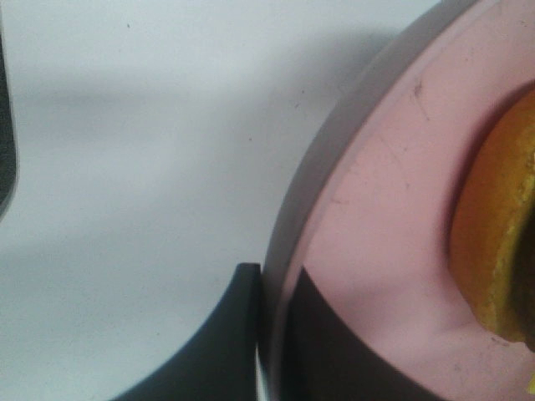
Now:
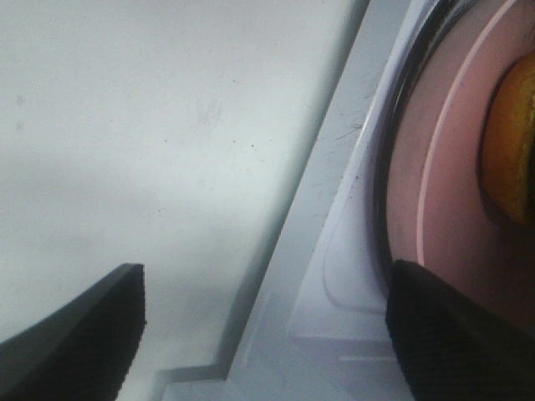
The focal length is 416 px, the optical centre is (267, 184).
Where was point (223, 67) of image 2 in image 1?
out of view
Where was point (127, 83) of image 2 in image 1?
out of view
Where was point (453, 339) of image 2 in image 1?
on the gripper
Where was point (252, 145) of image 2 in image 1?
out of view
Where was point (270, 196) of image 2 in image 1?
out of view
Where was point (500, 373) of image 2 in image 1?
on the gripper
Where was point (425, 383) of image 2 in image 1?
on the gripper
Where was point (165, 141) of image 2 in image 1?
out of view
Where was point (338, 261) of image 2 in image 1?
out of view
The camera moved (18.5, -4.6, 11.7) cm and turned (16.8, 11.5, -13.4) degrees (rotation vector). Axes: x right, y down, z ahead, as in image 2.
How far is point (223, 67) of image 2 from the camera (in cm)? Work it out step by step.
Match in image 1: out of view, so can't triangulate
Depth by eye ≈ 19.8 cm
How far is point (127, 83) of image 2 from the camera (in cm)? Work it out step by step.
Match in image 1: out of view, so can't triangulate
Depth by eye ≈ 17.7 cm
